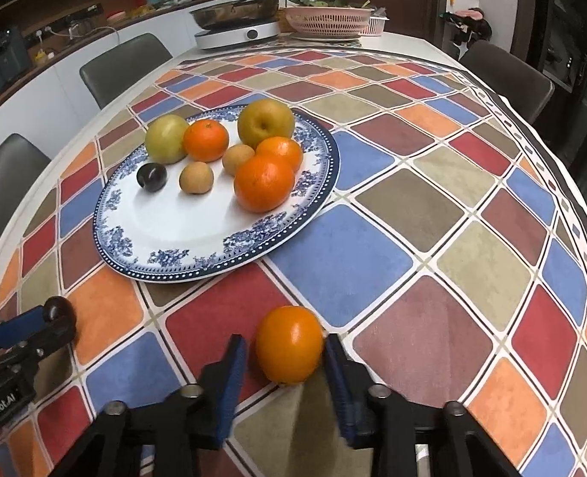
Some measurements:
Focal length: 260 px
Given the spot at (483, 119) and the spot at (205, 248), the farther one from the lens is the spot at (483, 119).
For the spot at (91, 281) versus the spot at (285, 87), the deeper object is the spot at (285, 87).
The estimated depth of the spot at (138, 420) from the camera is 2.2in.
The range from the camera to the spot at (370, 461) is 3.5in.
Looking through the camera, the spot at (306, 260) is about 6.3in away.
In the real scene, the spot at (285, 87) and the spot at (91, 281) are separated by 13.1in, point to point.
